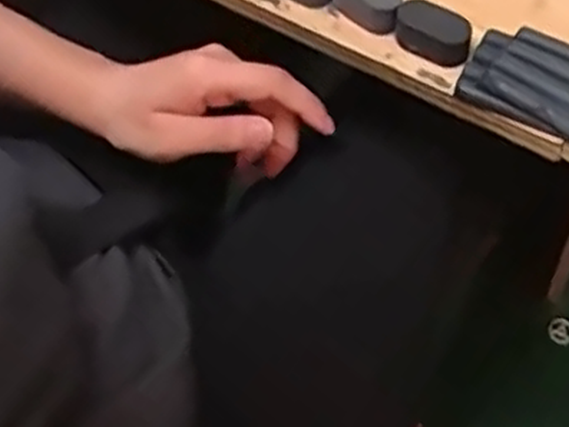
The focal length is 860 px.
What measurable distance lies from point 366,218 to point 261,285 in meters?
0.09

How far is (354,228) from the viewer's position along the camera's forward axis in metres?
0.53

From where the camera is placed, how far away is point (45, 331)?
0.38 meters

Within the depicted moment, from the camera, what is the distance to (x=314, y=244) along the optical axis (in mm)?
542

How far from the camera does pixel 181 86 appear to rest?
45.4cm

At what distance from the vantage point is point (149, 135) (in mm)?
459

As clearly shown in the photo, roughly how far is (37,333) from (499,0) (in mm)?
259

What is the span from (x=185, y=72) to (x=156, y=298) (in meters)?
0.12

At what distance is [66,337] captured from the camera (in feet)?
1.26

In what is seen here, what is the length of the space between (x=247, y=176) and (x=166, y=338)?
13.8 centimetres

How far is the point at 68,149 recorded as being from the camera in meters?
0.50

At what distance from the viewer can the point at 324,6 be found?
0.42 m

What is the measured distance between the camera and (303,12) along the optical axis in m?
0.42

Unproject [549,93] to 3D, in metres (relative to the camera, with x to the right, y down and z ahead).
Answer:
(0.118, -0.053, 0.370)

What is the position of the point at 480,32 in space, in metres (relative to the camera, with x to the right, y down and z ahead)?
(0.095, -0.088, 0.403)

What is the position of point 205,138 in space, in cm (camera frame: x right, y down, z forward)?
(-4.1, -4.0, 45.8)

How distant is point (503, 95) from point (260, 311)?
0.26 meters
